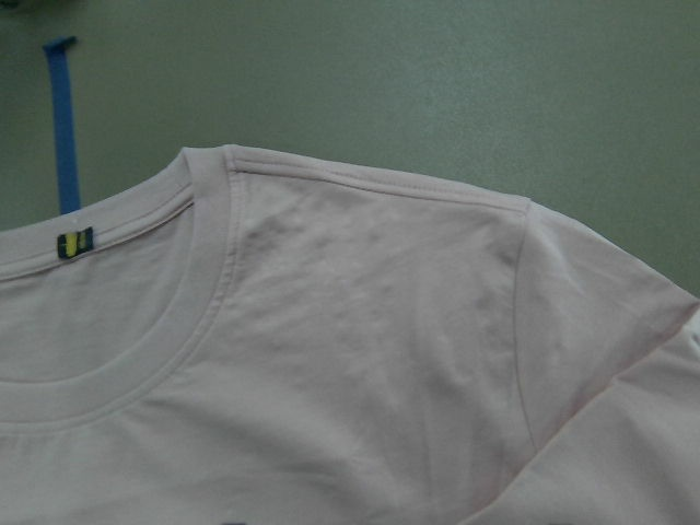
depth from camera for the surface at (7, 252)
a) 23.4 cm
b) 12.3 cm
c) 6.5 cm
a)
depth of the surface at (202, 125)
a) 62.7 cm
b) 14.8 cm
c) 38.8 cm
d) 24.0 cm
d)
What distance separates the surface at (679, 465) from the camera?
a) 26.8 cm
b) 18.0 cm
b)
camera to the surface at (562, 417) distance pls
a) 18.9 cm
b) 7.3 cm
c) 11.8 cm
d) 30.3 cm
a)
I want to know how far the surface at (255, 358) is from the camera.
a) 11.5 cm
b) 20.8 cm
b)
